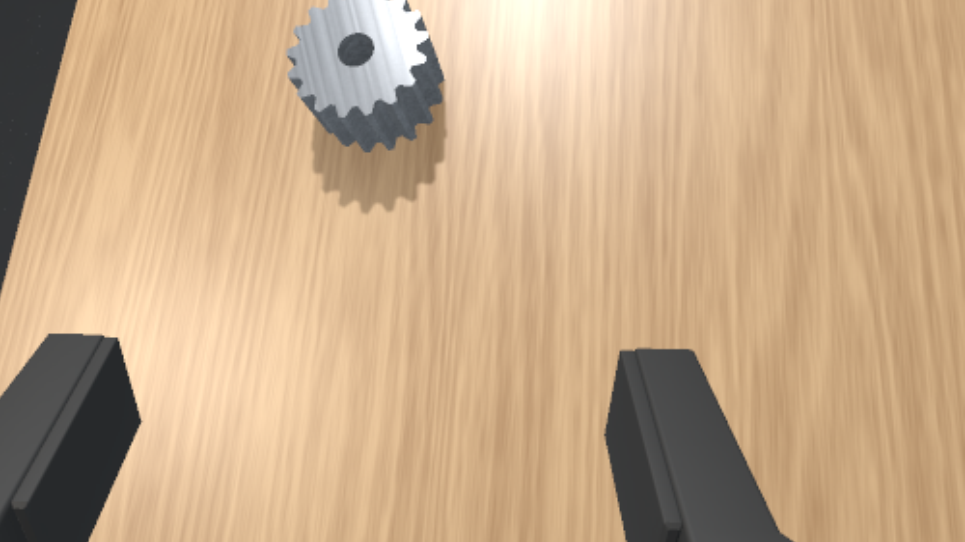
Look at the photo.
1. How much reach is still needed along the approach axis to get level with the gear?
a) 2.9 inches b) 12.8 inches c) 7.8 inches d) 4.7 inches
a)
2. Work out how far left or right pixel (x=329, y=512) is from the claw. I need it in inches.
0.5 inches left
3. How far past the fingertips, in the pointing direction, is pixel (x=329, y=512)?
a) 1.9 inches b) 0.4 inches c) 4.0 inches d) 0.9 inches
d)
